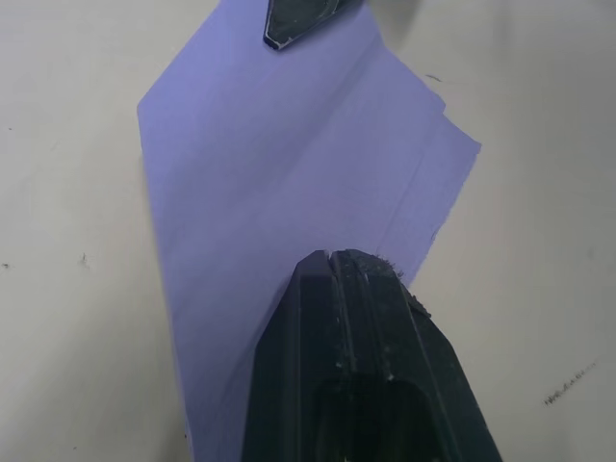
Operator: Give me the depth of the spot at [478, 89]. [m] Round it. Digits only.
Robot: 0.15
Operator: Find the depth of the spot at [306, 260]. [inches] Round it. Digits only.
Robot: 3
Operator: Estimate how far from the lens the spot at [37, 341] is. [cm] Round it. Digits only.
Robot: 9
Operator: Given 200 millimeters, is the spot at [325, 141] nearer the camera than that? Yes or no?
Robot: yes
